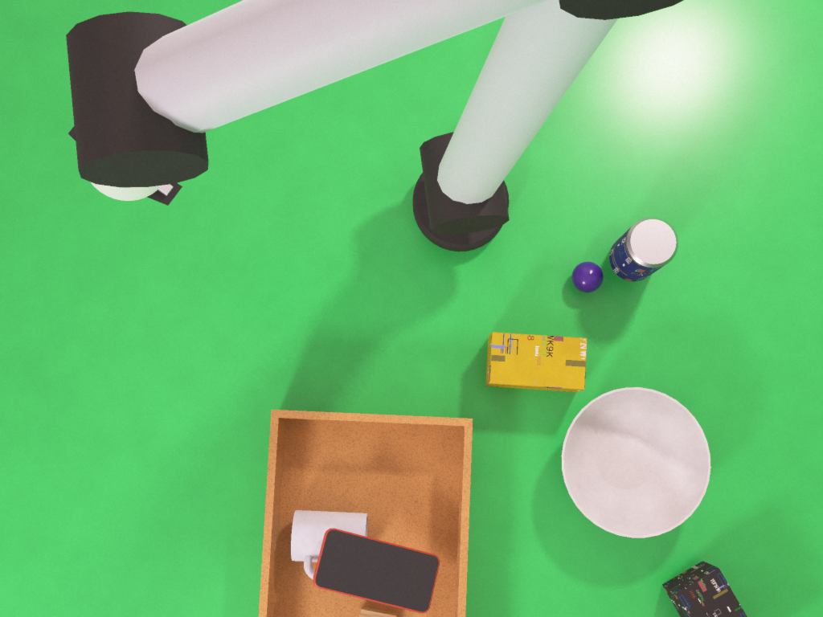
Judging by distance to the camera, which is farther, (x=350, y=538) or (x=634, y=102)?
(x=634, y=102)

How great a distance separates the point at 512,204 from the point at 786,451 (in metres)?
0.502

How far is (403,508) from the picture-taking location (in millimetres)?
1340

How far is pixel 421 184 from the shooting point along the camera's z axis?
1363 mm

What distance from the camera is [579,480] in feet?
4.346

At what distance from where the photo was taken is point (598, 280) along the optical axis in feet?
4.406

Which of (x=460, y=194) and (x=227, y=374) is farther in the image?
(x=227, y=374)

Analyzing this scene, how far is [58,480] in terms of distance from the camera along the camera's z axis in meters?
1.349

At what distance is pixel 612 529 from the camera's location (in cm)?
127.4

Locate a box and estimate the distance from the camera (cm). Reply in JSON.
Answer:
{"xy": [536, 361], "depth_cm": 129.7}

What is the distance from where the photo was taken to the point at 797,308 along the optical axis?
137.5 centimetres

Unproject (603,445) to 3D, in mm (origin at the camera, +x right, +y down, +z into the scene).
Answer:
(260, 186, 1348)

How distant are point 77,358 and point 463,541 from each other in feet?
1.908

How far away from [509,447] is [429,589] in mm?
219

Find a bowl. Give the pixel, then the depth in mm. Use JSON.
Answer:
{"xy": [636, 462], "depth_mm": 1346}

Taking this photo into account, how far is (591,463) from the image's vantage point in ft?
4.408

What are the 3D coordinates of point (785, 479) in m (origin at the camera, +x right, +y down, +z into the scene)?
(0.506, 0.231, 1.346)

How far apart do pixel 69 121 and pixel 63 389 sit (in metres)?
0.379
